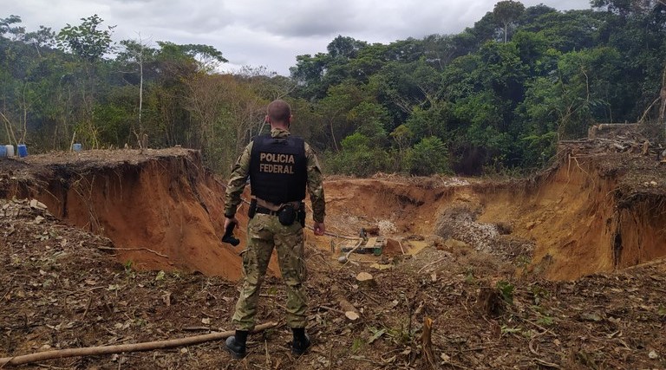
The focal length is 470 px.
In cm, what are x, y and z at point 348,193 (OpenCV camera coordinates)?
(61, 35, 1883)

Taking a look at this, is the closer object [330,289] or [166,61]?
[330,289]

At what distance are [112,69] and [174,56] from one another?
244 inches

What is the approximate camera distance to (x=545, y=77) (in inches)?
877

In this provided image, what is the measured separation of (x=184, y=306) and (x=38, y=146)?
1182 centimetres

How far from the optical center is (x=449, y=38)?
33.9m

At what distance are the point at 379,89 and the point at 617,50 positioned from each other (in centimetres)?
1228

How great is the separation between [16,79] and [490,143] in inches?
902

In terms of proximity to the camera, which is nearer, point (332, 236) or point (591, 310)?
point (591, 310)

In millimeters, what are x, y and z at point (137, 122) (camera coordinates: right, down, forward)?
(-6937, -2215, 16594)

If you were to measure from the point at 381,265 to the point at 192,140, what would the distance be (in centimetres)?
1009

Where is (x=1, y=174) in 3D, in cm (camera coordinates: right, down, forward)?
(-508, -16, 716)

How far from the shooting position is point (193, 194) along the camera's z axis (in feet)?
36.2

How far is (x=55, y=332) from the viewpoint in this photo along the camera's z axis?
145 inches

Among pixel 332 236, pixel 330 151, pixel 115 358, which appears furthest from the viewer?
pixel 330 151

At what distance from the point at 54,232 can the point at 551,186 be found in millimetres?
13147

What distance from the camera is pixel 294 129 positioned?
85.8 feet

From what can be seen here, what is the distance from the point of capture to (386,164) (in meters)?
21.8

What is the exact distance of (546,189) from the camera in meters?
14.4

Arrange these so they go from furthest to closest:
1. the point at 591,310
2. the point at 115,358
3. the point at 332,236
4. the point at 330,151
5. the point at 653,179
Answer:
the point at 330,151 > the point at 332,236 > the point at 653,179 > the point at 591,310 > the point at 115,358

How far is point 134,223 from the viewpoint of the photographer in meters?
8.84

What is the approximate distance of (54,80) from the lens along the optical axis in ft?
70.4

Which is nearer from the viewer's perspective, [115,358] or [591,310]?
[115,358]
